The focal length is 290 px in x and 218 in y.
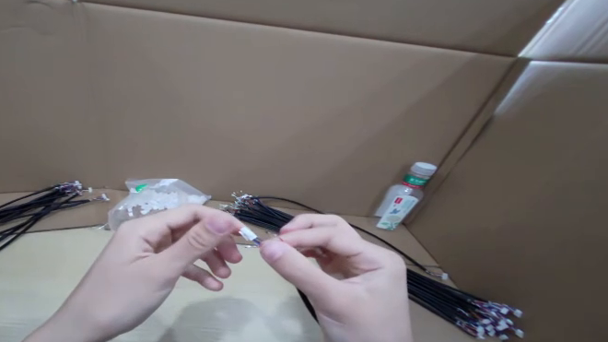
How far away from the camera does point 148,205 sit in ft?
1.871

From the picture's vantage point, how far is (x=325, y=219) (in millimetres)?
205

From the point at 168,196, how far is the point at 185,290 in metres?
0.296

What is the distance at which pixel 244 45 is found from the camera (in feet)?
1.687

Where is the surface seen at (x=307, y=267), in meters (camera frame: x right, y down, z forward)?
(0.003, 0.071, 0.156)

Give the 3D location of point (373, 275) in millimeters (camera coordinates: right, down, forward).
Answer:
(40, 81, 171)

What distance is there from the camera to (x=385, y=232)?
705 millimetres

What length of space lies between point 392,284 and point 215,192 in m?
0.583

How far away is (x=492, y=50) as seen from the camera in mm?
603

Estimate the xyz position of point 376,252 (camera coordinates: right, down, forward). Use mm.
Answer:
(42, 66, 180)

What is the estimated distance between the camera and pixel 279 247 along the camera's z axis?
16.5 cm

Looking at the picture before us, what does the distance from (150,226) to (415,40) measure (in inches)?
21.98

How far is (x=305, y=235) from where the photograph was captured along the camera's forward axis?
0.579 ft

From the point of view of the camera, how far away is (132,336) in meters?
0.287

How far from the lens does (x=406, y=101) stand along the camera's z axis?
617mm
